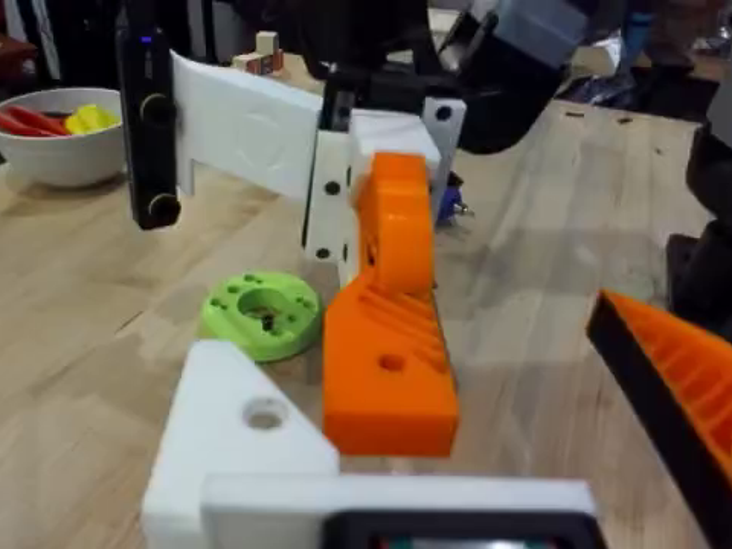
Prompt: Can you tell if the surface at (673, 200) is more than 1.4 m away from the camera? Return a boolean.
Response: false

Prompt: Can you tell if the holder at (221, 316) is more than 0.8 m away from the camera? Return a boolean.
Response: false

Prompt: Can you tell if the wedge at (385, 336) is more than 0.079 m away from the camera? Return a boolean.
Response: true

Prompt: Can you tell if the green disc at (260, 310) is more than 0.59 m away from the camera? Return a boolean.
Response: false

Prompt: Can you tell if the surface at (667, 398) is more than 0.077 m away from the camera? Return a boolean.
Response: true

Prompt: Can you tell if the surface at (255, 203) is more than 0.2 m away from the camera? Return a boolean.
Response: true

